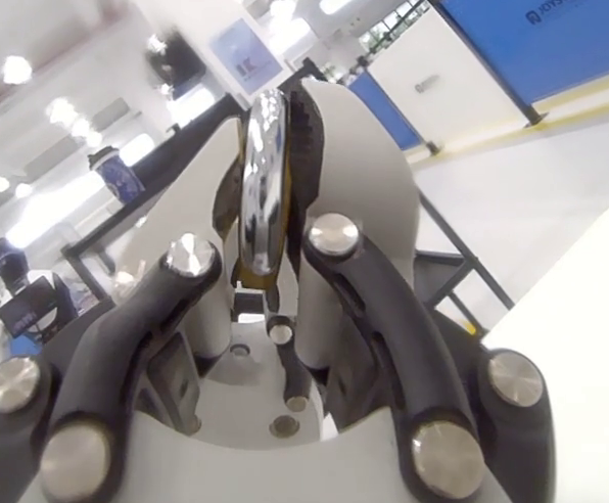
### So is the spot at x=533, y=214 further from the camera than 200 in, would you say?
nope

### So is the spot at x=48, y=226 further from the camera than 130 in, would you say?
yep

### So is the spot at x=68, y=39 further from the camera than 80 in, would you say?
yep

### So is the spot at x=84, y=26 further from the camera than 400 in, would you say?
nope

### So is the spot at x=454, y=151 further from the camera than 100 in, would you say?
yep

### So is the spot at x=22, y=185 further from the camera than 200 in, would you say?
yep

